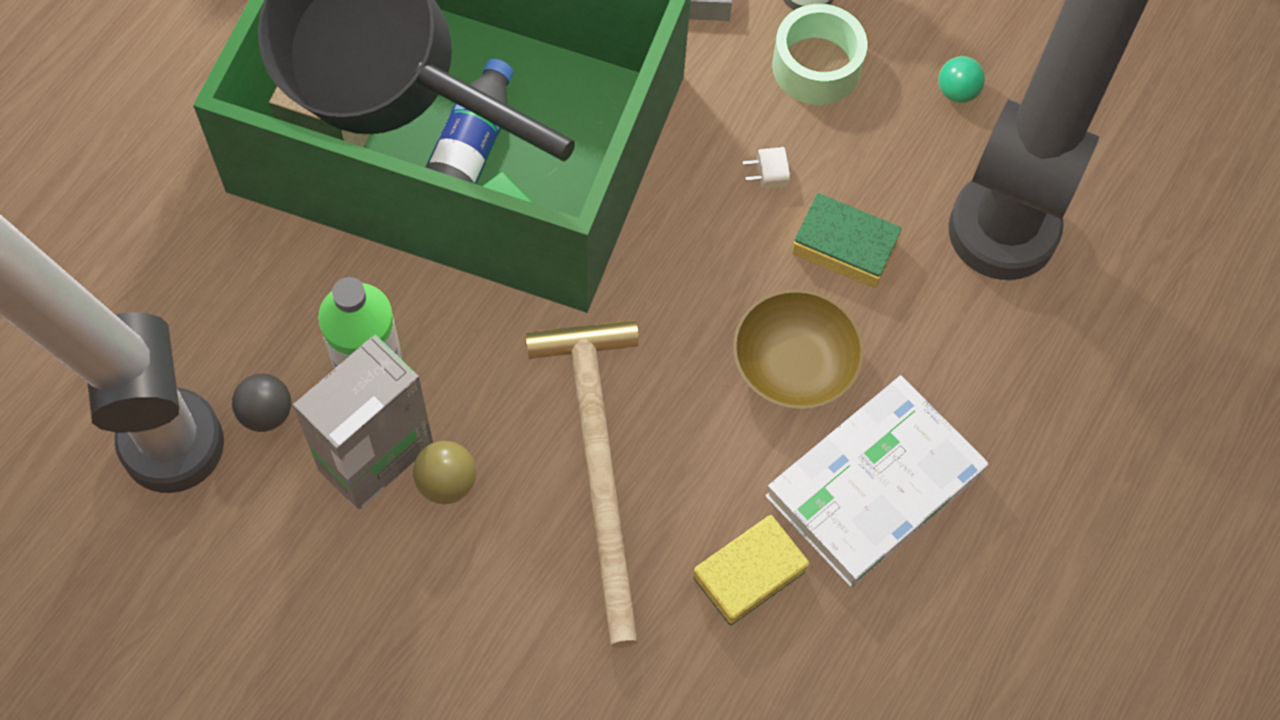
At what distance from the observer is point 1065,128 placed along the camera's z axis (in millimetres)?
1668

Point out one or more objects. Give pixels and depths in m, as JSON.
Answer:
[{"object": "plug", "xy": [771, 168], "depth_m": 1.872}, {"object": "ball", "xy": [961, 79], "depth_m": 1.899}]

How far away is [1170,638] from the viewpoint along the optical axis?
1.707 meters

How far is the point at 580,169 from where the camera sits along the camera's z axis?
1.892 m

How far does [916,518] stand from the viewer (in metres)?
1.717

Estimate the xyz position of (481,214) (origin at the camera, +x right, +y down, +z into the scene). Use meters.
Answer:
(-0.150, -0.138, 1.712)

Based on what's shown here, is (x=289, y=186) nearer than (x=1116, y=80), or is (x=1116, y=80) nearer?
(x=289, y=186)

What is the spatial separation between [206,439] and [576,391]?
35.8 cm

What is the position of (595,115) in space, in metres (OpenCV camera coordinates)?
(-0.047, -0.260, 1.919)

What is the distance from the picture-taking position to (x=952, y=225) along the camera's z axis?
1.852 m

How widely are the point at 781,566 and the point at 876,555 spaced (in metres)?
0.091

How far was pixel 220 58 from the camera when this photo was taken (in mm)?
1740

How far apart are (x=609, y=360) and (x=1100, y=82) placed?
21.33 inches

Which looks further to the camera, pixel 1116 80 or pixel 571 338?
pixel 1116 80

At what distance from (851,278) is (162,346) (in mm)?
692

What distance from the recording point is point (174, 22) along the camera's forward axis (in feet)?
6.417

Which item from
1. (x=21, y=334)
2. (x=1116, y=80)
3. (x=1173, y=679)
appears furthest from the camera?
(x=1116, y=80)

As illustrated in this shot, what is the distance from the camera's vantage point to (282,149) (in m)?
1.736
